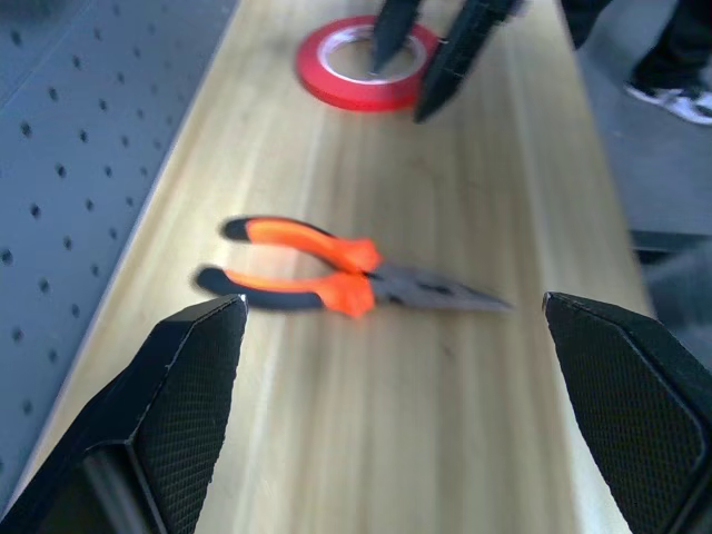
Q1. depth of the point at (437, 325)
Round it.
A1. 9in

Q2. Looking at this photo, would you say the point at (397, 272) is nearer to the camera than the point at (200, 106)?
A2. yes

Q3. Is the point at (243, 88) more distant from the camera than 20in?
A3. no

